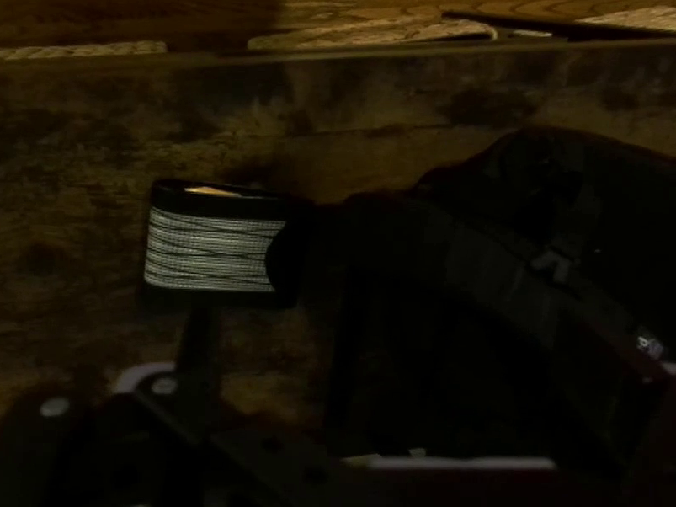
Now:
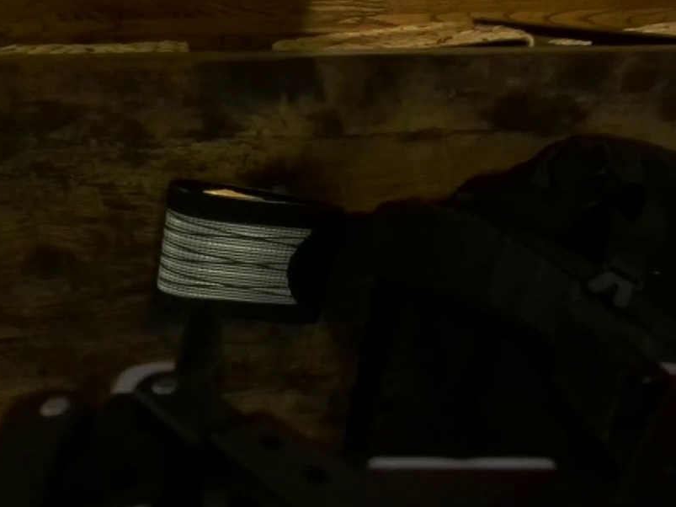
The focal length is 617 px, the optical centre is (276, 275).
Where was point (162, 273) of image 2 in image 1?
[149, 266]
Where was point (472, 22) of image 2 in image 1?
[440, 15]
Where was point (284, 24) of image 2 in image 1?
[259, 21]
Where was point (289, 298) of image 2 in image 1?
[267, 286]
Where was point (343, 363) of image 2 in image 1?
[320, 345]
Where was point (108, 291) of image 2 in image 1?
[98, 285]
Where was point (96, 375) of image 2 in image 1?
[90, 365]
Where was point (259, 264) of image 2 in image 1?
[239, 255]
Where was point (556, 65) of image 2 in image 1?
[506, 63]
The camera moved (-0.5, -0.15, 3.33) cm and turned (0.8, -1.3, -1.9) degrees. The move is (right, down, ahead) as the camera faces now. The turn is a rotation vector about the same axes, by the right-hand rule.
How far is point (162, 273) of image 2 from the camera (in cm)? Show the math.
Match in image 1: (149, 266)
Lens distortion: small
Corrected for the turn = (149, 266) rotated by (-0.8, 1.3, 1.9) degrees = (164, 271)
Parallax in x = 164 - 162 = 2 px, too small to triangulate
Estimated depth ≈ 42.7 cm
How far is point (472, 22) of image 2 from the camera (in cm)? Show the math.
Match in image 1: (440, 15)
Lens distortion: small
Corrected for the turn = (440, 15) rotated by (-0.8, 1.3, 1.9) degrees = (463, 29)
Parallax in x = 463 - 472 = -9 px, too small to triangulate
Estimated depth ≈ 114.3 cm
